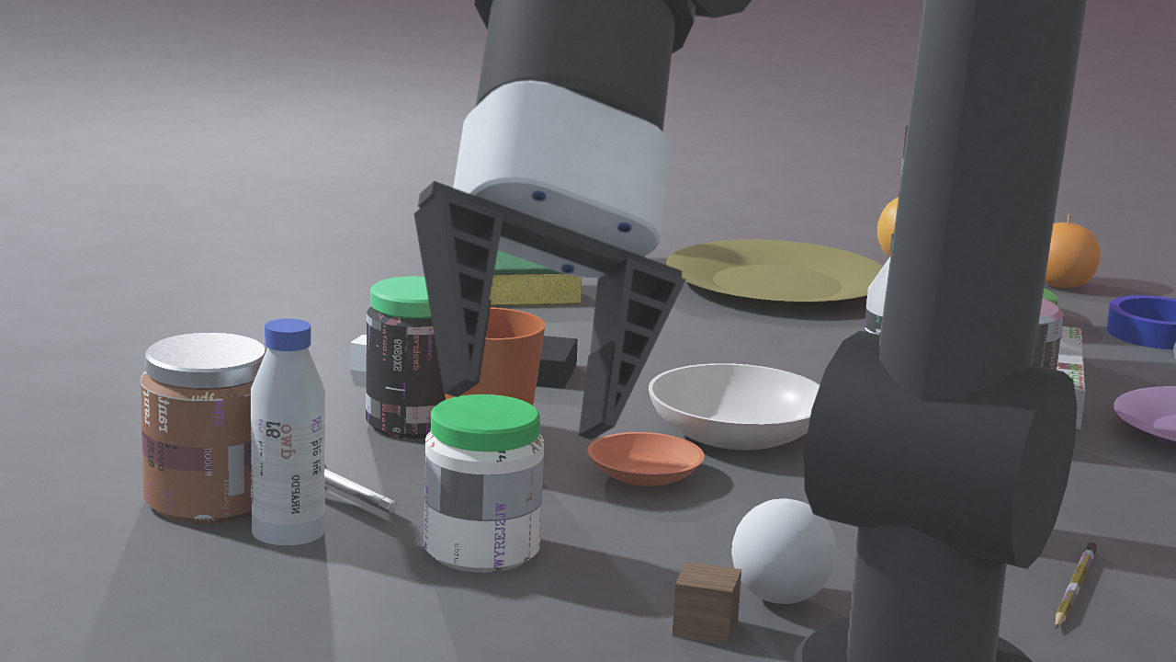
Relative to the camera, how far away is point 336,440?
152.6 cm

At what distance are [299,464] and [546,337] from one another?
428 mm

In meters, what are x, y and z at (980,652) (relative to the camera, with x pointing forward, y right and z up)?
(1.097, 0.215, -0.175)

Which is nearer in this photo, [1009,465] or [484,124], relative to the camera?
[484,124]

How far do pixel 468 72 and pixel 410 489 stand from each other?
65.59 inches

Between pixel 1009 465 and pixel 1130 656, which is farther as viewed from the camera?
pixel 1130 656

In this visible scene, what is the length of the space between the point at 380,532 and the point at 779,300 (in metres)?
0.626

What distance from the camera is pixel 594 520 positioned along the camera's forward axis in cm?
140.0

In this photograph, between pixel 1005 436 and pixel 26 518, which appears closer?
pixel 1005 436

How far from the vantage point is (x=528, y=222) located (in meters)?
0.700

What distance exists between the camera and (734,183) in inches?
94.57

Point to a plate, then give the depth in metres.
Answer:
(776,271), 2.021 metres

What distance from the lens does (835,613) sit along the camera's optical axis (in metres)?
1.273

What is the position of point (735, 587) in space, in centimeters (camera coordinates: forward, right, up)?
(122.7, 9.0, -15.6)

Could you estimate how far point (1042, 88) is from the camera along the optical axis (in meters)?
1.017

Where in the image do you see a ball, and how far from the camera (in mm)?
[784, 551], 1247 mm

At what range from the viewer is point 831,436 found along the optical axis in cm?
106.8

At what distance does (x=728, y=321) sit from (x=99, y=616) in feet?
2.599

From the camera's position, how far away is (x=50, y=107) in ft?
8.699
